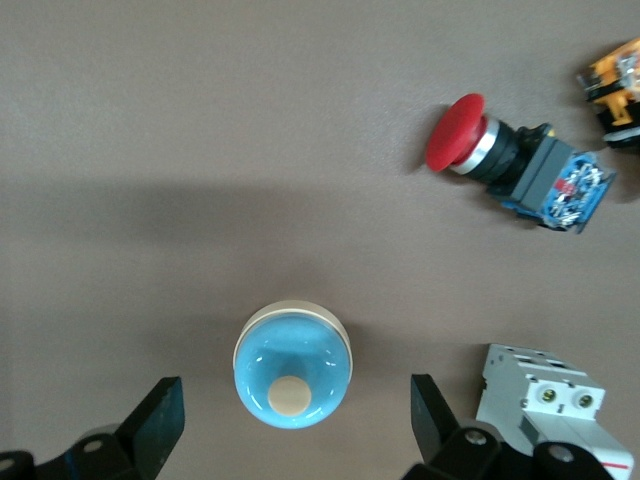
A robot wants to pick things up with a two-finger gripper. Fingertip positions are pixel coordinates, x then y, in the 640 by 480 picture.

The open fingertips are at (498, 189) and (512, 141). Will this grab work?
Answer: No

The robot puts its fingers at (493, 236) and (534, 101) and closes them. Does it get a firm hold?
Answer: Yes

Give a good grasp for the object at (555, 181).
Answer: [[475, 218], [535, 105]]

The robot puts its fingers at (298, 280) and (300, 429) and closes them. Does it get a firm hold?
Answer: Yes

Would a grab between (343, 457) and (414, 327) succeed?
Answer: No

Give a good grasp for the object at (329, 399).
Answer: [[220, 347], [370, 366]]

